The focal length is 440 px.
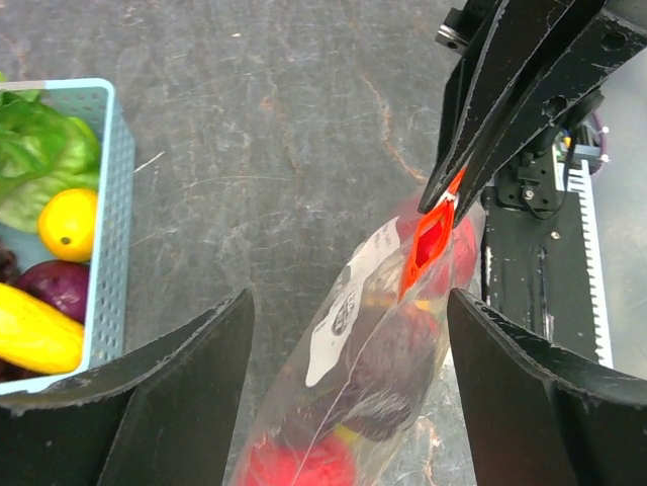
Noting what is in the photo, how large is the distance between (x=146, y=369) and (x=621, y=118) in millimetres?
649

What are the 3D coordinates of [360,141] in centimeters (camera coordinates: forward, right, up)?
(52.3, 4.5, 12.2)

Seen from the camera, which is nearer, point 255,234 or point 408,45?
point 255,234

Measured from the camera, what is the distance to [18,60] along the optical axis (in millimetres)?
569

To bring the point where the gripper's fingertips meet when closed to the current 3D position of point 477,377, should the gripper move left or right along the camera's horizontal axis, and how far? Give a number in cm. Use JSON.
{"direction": "right", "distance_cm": 3.1}

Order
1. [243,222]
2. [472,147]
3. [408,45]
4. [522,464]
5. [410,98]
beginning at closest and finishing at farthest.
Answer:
[522,464] < [472,147] < [243,222] < [410,98] < [408,45]

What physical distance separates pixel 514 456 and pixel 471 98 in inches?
5.76

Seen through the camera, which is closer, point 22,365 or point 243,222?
point 22,365

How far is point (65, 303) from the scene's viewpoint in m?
0.389

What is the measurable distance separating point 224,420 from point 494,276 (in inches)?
15.55

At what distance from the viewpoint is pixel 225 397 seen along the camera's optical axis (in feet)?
0.387

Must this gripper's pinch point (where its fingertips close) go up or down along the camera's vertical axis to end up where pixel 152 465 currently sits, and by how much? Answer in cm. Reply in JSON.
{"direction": "down", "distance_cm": 1.9}

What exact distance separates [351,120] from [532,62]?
0.375m

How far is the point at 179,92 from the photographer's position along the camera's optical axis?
21.69 inches

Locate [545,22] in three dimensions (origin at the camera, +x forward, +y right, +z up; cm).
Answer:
(15.1, 8.0, 8.0)

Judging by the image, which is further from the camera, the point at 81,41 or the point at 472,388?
the point at 81,41

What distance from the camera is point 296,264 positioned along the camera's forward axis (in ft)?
1.509

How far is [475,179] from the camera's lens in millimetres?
204

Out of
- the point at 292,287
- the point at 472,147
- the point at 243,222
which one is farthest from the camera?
the point at 243,222

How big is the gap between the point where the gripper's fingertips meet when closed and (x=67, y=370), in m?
0.304

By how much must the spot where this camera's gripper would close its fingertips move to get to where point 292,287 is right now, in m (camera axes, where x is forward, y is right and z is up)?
(0.301, -0.040, -0.026)

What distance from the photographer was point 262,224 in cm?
47.8

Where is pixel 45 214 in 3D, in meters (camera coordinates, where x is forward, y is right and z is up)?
(0.397, -0.241, 0.025)

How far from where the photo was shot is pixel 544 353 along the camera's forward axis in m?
0.089

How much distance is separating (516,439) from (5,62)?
0.698 metres

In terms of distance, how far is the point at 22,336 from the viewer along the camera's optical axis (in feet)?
1.111

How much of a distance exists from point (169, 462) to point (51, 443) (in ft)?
0.118
